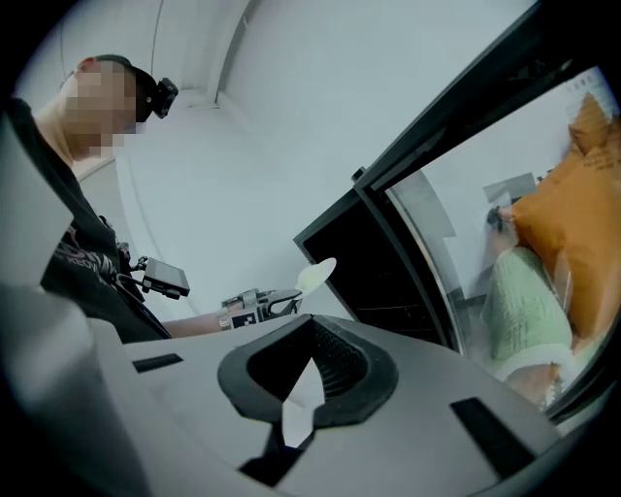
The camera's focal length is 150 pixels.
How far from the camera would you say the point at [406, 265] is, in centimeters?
25.4 cm.
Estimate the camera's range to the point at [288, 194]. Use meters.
1.059 m.
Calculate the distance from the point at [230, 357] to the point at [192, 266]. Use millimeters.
786 mm.
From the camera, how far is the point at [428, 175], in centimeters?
14.7 cm.
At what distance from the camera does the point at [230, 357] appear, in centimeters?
5.0 cm.
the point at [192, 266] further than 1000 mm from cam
Nope.
